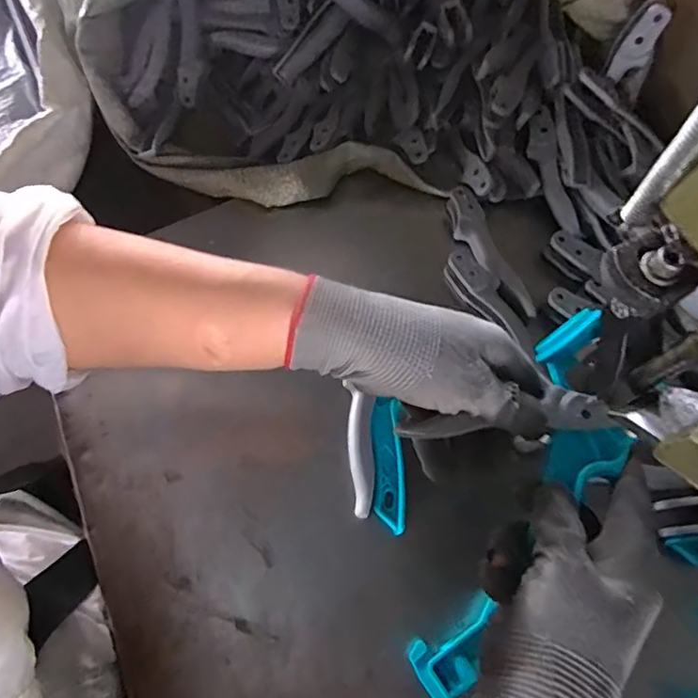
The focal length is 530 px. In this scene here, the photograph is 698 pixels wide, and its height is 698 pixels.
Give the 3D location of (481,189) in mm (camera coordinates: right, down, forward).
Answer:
(107, -132, 446)

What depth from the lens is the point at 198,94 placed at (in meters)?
0.49

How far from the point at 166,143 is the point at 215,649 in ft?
1.34

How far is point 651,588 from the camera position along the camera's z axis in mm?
256

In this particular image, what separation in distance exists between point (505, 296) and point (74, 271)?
30.7 centimetres

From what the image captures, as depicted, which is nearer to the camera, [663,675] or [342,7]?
[663,675]

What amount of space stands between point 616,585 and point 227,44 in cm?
51.9

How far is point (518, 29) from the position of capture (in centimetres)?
47.2

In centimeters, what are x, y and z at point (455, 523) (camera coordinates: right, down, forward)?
(7.1, 11.8, 36.6)

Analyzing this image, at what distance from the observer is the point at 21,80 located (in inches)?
19.93

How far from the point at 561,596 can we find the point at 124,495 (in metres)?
0.29

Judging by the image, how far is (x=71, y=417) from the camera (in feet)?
1.28

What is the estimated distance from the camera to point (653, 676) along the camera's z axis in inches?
14.47

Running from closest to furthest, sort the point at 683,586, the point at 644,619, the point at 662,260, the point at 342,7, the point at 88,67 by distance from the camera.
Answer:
the point at 662,260, the point at 644,619, the point at 683,586, the point at 88,67, the point at 342,7

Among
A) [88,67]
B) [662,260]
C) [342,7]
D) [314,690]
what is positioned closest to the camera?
[662,260]

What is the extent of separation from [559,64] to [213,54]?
0.31m

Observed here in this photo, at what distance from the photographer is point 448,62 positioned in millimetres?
478

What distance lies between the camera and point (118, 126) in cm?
45.1

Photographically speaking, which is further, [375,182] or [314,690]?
[375,182]

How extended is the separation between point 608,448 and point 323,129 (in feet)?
1.17

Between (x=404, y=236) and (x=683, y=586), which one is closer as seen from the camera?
(x=683, y=586)

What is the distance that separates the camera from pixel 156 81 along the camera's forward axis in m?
0.49

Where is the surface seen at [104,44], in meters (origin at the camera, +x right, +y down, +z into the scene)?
(-0.201, -0.249, 0.424)
